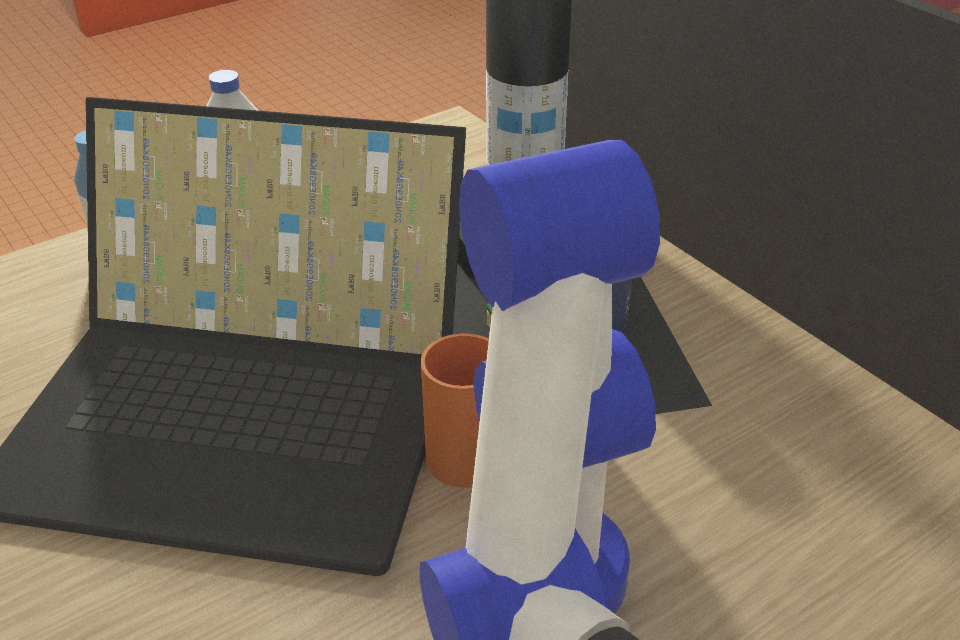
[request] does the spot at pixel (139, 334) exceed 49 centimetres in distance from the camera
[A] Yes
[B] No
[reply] A
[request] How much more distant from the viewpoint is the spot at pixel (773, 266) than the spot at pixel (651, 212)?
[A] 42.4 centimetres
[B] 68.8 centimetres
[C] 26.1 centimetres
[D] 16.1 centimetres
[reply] B
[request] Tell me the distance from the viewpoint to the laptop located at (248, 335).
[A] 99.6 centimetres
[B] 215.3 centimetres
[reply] A
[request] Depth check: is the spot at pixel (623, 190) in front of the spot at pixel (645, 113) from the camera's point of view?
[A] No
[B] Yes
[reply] B
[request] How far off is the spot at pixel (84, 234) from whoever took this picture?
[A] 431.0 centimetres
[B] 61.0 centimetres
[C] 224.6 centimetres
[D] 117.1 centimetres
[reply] D
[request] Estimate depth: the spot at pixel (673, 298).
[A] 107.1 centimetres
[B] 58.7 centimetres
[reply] A
